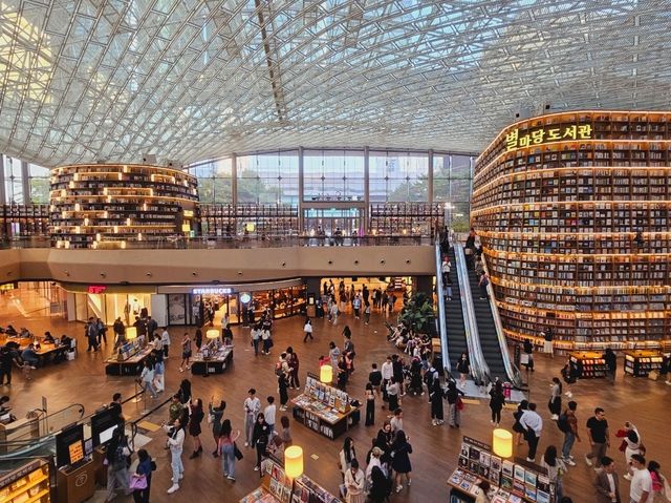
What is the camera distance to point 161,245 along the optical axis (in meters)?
18.9

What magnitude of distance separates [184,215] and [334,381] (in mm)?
17113

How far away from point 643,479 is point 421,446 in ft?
12.6

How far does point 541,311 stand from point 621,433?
8285mm

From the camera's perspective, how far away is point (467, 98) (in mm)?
26625

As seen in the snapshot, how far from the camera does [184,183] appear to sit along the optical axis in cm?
2523

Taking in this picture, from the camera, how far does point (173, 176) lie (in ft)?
79.2

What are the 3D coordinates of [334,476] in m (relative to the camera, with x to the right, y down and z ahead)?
(-0.01, 4.25, 7.40)

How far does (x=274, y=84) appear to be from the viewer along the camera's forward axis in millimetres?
24844

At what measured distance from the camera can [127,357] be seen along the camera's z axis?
12914 mm

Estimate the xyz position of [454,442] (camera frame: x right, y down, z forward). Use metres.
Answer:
(2.62, 4.19, 8.58)

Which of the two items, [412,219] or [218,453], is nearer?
[218,453]

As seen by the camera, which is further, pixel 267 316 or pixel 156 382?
pixel 267 316

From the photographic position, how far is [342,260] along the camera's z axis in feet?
69.1

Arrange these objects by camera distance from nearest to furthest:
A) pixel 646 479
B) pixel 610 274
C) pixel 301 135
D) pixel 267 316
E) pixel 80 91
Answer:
pixel 646 479 → pixel 610 274 → pixel 267 316 → pixel 80 91 → pixel 301 135

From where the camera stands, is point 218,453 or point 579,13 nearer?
point 218,453

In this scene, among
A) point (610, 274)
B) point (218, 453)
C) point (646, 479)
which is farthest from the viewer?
point (610, 274)

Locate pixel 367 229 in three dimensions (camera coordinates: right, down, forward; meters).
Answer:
(3.29, -2.26, 40.09)

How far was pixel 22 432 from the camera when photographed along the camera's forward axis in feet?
22.1

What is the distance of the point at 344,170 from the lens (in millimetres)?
40594

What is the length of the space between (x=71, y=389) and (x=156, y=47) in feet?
51.8

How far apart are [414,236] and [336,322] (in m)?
6.44

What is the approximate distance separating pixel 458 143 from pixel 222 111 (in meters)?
22.7
